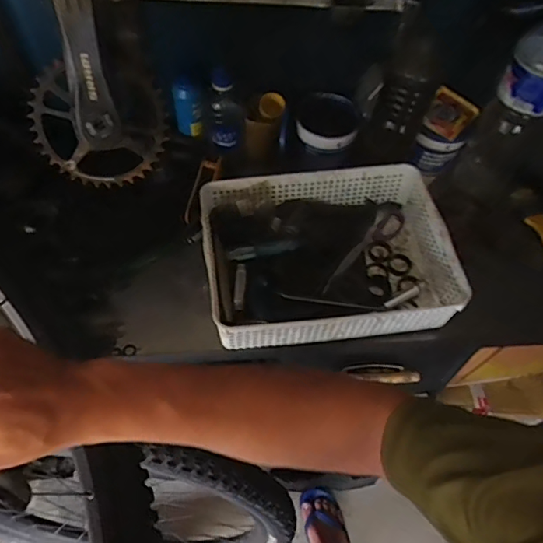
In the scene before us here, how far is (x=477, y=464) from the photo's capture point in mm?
304

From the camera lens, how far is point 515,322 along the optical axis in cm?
68.4

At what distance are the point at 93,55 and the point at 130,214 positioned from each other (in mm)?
301

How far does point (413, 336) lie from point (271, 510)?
0.42m

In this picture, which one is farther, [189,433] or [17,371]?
[189,433]

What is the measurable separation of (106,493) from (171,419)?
0.766ft

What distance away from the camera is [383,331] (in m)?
0.65

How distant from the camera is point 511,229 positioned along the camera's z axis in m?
0.78

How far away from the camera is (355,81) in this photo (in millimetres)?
773

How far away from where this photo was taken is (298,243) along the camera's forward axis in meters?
0.72

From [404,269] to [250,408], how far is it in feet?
1.42

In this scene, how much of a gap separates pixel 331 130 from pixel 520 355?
1.697ft

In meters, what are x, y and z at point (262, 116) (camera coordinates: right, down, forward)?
(-0.014, -0.251, 0.799)

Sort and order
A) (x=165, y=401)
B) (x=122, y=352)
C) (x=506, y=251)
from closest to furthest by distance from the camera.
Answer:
(x=165, y=401), (x=122, y=352), (x=506, y=251)

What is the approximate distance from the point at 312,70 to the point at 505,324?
47.0 centimetres

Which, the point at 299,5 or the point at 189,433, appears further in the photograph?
the point at 299,5

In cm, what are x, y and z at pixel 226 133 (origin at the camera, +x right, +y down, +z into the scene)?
(-7.2, -22.3, 79.6)

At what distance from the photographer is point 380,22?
0.69 meters

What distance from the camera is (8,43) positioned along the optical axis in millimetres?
717

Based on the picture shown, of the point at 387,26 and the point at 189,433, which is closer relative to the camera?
the point at 189,433

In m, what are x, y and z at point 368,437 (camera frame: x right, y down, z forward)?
(0.073, 0.125, 0.372)

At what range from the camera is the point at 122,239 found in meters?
0.73

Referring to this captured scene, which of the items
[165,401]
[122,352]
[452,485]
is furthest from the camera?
[122,352]
